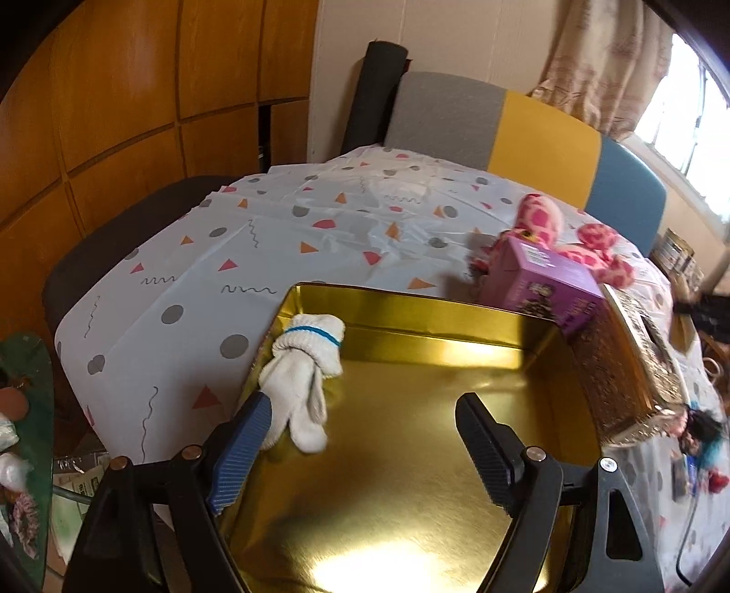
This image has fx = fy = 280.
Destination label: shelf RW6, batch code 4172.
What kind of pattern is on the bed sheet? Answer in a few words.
Dots, triangles and squiggly lines
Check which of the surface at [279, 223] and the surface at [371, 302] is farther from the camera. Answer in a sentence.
The surface at [279, 223] is deeper.
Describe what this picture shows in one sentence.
A gripper is held over a shiny gold tray with a white glove in it, on a bed with a patterned sheet, with a purple box and a pink spotted plush toy nearby.
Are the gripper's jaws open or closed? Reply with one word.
Open
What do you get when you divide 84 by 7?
Dividing 84 by 7 gives 12.
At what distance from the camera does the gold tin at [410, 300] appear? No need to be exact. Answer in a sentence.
The gold tin at [410, 300] sits about 259 millimeters away.
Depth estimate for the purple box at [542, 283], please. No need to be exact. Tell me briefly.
Roughly 224 millimeters from the viewpoint.
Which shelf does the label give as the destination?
The label gives shelf RW6 as the destination.
